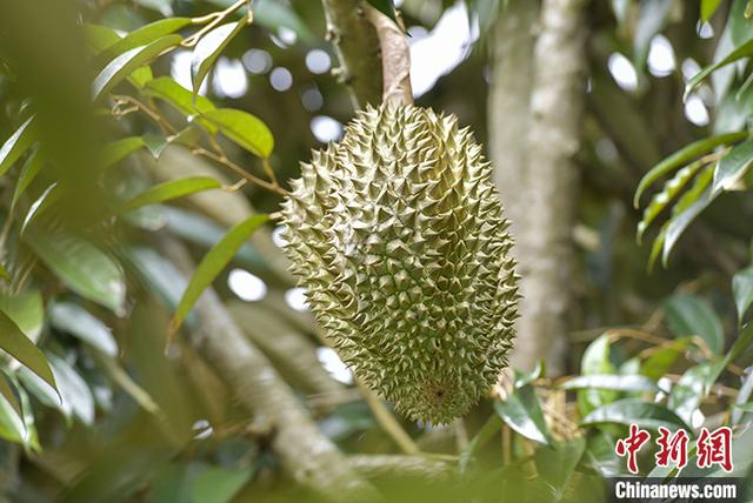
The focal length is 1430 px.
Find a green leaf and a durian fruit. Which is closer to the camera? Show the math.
Green leaf: pixel (214, 266), depth ≈ 120.4 cm
Durian fruit: pixel (406, 257), depth ≈ 104.8 cm
Depths: 104.8 < 120.4
Closer: durian fruit
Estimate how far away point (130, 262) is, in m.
1.566
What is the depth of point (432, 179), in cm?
106.7
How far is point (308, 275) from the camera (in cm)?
110.5
